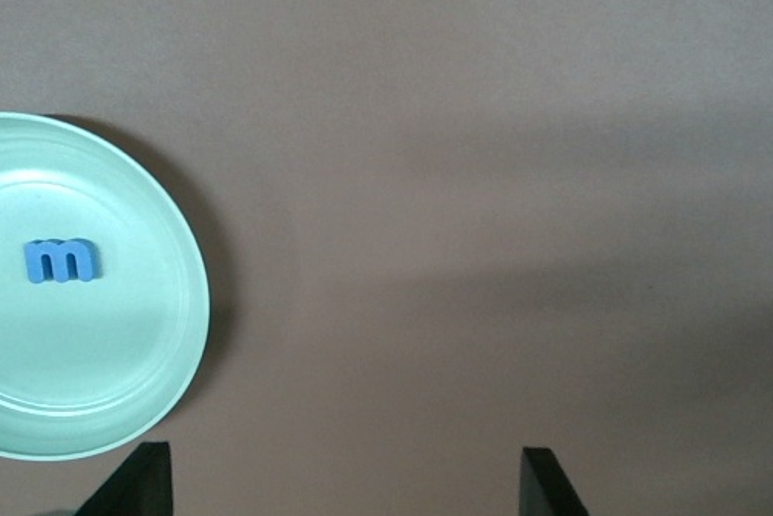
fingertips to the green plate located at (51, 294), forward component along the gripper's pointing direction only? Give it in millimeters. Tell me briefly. 183 millimetres from the fingertips.
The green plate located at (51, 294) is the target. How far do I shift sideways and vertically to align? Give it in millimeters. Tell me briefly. Move the gripper 185 millimetres left and 21 millimetres up.
